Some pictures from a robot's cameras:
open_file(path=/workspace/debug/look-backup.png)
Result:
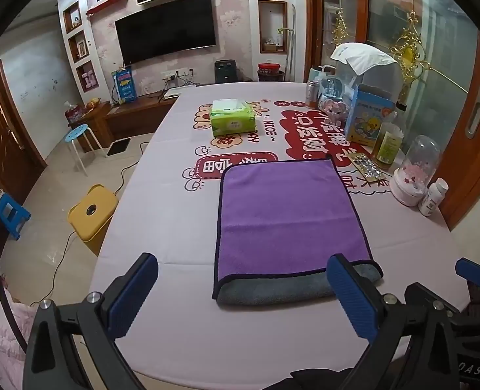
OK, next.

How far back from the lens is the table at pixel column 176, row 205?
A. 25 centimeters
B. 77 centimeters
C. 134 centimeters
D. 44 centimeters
D
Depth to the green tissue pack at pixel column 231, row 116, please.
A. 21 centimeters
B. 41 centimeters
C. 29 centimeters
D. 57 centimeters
D
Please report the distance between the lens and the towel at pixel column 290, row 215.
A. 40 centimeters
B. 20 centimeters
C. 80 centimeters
A
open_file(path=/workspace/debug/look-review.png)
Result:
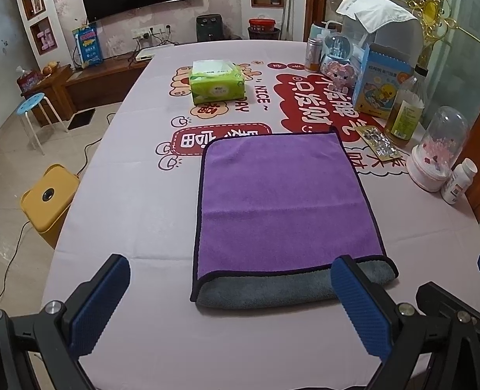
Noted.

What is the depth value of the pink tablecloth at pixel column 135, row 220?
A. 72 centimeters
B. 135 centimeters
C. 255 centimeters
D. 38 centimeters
D
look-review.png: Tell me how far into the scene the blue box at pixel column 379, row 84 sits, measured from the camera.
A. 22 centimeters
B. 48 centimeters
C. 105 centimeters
B
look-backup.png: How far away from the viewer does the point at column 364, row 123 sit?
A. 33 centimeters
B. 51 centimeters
B
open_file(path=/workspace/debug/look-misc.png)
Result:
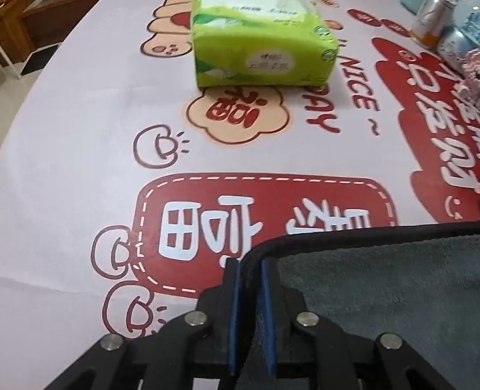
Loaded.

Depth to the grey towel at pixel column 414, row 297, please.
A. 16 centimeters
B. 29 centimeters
A
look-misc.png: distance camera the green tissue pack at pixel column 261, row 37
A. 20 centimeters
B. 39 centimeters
A
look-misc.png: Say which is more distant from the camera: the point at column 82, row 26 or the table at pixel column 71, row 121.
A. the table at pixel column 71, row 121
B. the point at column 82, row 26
B
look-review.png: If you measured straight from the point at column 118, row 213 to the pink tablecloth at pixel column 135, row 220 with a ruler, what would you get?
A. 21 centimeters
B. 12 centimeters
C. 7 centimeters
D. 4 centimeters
D
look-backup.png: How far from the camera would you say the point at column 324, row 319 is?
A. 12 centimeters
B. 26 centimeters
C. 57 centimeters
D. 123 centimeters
B
